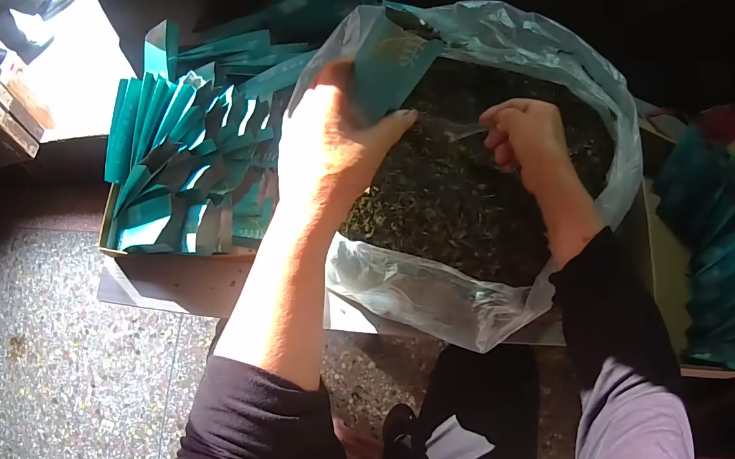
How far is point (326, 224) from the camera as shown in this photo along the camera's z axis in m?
0.27

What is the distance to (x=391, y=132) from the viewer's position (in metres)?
0.30

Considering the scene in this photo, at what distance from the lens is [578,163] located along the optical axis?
0.42 m

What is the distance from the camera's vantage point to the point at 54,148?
2.680ft

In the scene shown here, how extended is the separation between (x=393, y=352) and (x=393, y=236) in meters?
0.64

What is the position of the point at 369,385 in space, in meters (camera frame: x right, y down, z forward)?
(0.007, 0.372, 0.894)

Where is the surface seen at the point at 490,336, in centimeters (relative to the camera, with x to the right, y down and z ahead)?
(11.7, 9.8, 35.1)

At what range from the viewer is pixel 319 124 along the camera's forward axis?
27.6 cm

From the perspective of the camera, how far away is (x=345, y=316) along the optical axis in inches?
15.83

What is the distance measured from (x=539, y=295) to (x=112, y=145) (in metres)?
0.49

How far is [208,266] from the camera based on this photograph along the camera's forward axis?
398 mm

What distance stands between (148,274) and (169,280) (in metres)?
0.03

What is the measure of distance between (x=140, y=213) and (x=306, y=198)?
234mm

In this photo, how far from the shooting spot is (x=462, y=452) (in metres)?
0.40

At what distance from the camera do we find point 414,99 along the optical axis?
17.93 inches

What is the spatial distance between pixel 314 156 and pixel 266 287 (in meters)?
0.10

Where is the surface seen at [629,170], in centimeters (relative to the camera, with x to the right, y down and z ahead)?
(28.3, -7.2, 35.8)

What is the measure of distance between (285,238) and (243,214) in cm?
15.1
